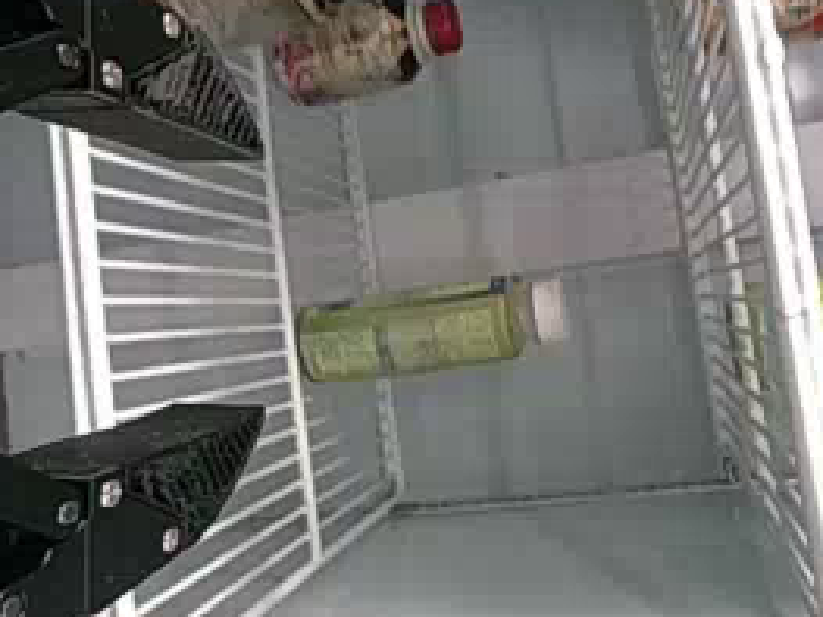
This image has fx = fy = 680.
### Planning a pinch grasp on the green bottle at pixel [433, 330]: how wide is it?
Around 5.2 cm

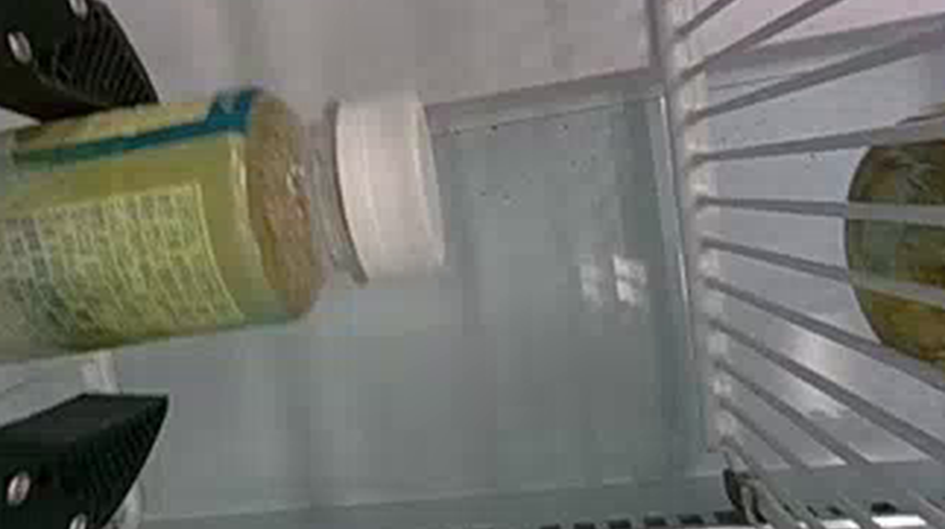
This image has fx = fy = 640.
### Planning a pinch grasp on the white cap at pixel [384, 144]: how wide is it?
Around 1.9 cm

